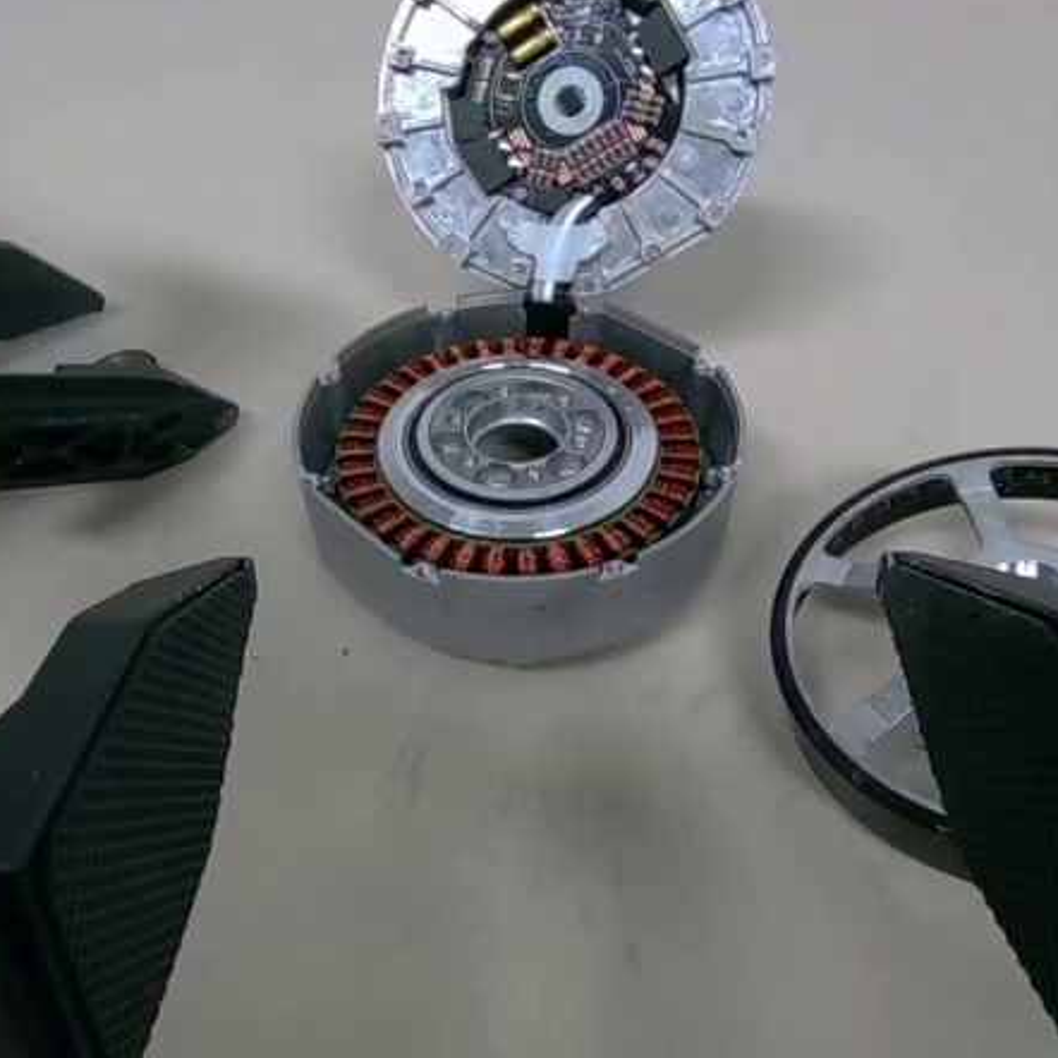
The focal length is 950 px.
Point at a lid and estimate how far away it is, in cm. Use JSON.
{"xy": [573, 118], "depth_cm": 22.3}
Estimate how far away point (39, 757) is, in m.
0.062
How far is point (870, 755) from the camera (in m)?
0.153
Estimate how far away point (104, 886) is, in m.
0.063
